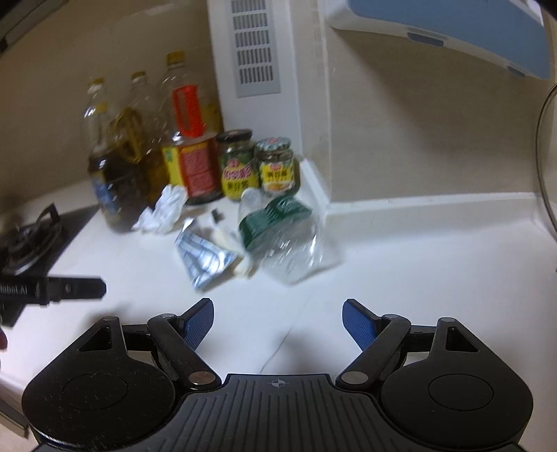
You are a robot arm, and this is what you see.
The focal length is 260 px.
Quick sanity check: the spot at 238,317 more than 100 millimetres out from the camera? Return a boolean.

True

Identify the one closer to the camera: the spot at 152,340 or the spot at 280,159.

The spot at 152,340 is nearer.

How far into the scene is the spot at 70,249, counting from the camera?

The camera is 404 millimetres from the spot at 70,249.

Tell me the distance between the spot at 70,249 and the spot at 238,317.

About 411 millimetres apart.

Distance from the spot at 152,340 to the spot at 287,174?

I get 394 millimetres.

At what distance from the camera does the spot at 287,174 appear?

I'd estimate 438 millimetres.

Is the separation between the spot at 422,154 and the camera under 200 millimetres? Return a boolean.

False

distance camera the spot at 431,163

Depth: 277 millimetres.

